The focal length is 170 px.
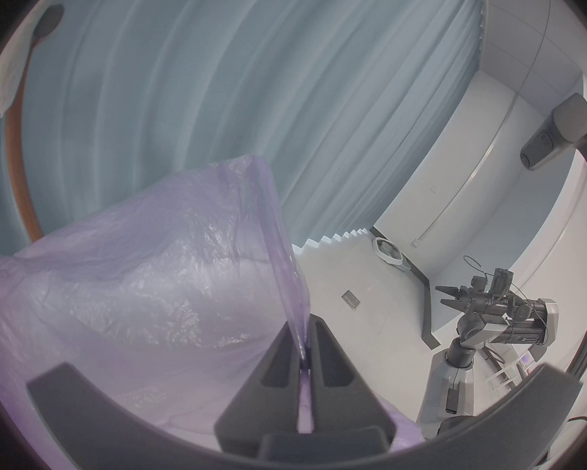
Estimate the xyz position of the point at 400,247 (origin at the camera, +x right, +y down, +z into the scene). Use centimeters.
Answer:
(136.5, 16.7, 196.5)

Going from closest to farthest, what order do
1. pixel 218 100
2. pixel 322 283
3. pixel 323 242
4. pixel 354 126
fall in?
pixel 218 100, pixel 354 126, pixel 322 283, pixel 323 242

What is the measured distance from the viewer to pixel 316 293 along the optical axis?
94.2 cm

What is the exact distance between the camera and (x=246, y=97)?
1.317 ft

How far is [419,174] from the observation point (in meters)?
1.650

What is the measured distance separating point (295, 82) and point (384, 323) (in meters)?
1.306

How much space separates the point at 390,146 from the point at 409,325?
127.1 centimetres

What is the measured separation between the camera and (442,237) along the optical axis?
64.09 inches

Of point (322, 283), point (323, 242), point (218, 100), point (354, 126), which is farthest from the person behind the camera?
point (323, 242)

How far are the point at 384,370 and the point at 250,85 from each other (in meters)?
1.300

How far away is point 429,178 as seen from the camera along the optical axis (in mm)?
1589

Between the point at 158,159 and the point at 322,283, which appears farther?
the point at 322,283

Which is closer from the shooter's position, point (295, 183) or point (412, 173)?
point (295, 183)

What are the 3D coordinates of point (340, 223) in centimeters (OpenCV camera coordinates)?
(35.7, -8.6, 129.3)

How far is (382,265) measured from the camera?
5.329 feet

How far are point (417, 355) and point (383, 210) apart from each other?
1.557 metres

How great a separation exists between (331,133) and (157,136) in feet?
1.916

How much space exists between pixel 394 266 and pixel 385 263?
0.169 m

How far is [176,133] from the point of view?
34.8 centimetres

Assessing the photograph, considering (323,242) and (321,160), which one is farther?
(323,242)

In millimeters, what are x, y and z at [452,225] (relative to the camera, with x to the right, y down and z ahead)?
(1828, -94, 1530)

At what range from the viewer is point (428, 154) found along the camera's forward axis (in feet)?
5.020

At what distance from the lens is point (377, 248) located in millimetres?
1762
